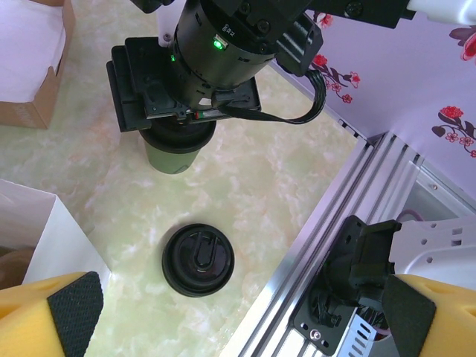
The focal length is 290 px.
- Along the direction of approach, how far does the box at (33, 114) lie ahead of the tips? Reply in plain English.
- Along the tool axis, the box at (33, 114) sits beyond the tool tip by 27.4cm.
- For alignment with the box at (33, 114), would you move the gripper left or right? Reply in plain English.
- Relative to the end effector, the box at (33, 114) falls on the left.
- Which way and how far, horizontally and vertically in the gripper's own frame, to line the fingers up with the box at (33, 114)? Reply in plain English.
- Aligning the claw with the box at (33, 114) in the end effector's frame takes 25.7cm left and 3.3cm down.
